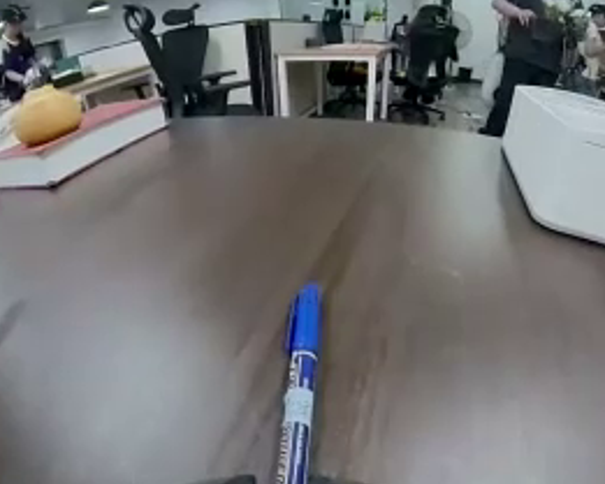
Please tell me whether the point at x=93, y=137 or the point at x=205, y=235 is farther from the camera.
the point at x=93, y=137
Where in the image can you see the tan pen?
not in frame
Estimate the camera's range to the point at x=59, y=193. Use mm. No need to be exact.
359 millimeters
